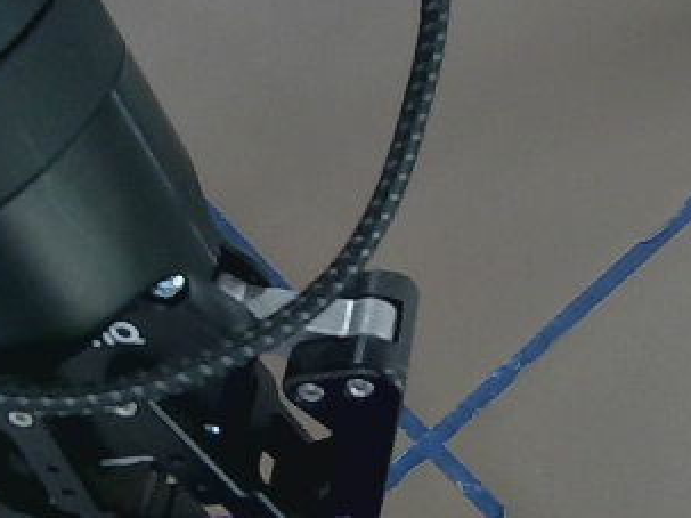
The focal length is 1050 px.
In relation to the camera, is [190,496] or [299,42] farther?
[299,42]

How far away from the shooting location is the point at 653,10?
64.4 centimetres

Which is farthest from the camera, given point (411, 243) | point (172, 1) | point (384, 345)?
point (172, 1)

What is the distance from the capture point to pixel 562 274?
22.13 inches

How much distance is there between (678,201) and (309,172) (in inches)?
7.95

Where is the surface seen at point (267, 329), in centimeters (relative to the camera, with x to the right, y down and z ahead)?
(-1.3, 1.2, 17.6)

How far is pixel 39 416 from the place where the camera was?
18.1cm

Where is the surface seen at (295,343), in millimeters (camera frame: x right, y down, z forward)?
(-10, 16, 204)

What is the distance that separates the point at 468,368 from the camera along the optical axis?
1.766 ft

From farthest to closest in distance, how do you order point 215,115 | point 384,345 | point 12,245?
point 215,115 > point 384,345 > point 12,245

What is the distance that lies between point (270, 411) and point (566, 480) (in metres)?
0.328

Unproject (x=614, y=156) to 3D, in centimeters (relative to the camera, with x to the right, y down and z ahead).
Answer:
(14.9, -5.7, 59.7)

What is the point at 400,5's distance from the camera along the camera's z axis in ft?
2.134

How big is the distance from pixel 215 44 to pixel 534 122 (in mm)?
195

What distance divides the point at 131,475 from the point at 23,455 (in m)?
0.021

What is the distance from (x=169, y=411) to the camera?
0.192 m

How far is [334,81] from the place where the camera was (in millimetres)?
625

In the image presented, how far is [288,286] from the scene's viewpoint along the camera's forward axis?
563mm

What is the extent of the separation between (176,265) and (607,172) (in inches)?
17.63

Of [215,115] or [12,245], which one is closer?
[12,245]

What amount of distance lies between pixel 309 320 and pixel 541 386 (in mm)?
370

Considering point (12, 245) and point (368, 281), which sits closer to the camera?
point (12, 245)

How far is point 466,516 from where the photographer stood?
50.2cm
